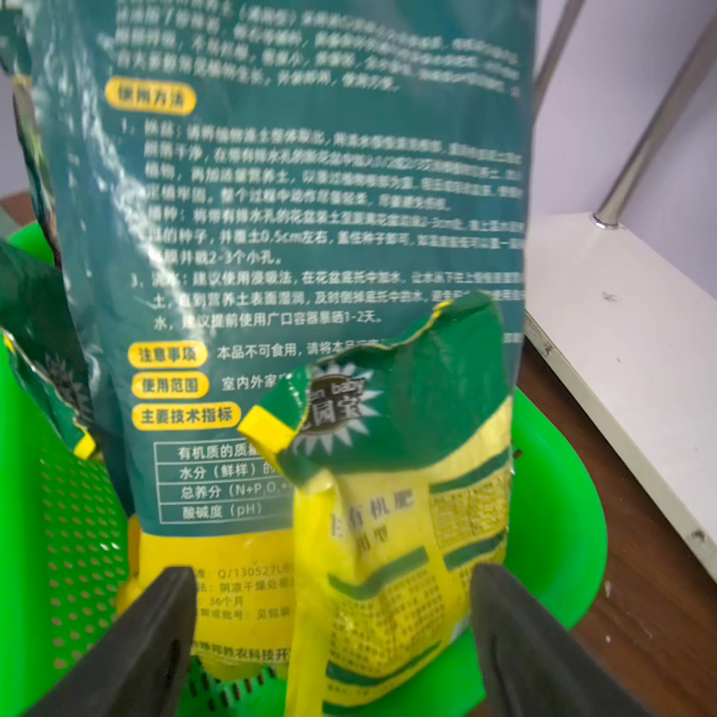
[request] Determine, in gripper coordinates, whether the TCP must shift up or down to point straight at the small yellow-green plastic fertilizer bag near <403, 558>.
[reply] down
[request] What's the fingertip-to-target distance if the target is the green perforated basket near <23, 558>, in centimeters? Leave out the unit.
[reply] 14.7
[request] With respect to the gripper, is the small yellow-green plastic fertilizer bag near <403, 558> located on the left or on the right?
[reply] right
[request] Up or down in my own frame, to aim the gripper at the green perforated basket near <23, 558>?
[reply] down
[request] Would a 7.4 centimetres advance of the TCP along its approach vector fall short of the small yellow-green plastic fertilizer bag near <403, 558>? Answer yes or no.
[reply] no
